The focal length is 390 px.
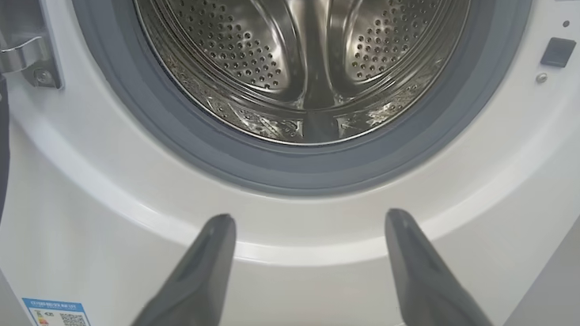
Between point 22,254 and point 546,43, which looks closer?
point 546,43

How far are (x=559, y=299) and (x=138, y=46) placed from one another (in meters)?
0.786

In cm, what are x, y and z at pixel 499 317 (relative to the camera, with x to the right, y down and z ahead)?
(26.4, 19.6, 45.8)

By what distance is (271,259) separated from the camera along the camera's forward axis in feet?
1.333

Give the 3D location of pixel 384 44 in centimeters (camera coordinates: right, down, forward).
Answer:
(15.5, -19.2, 63.2)

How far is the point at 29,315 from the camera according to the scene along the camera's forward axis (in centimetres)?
46.5

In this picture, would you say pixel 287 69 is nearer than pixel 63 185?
No

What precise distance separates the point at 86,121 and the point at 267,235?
0.196 metres

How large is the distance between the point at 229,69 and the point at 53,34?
0.356 metres

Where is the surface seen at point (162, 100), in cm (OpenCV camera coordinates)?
(-10.4, -5.1, 33.3)

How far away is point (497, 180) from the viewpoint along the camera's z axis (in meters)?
0.355

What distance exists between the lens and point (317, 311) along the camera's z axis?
450 millimetres

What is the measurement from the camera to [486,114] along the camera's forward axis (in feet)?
1.075

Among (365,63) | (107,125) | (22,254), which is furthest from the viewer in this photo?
(365,63)

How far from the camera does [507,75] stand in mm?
309

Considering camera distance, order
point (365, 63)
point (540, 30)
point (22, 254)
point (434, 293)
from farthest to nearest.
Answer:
point (365, 63)
point (22, 254)
point (540, 30)
point (434, 293)

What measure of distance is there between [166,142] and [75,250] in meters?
0.158

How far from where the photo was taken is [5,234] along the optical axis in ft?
1.276

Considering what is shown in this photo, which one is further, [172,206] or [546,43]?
[172,206]

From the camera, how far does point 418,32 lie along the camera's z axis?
620 millimetres

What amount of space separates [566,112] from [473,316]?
1.076ft

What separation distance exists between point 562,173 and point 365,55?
0.379 m

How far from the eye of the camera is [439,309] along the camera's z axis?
0.069 meters
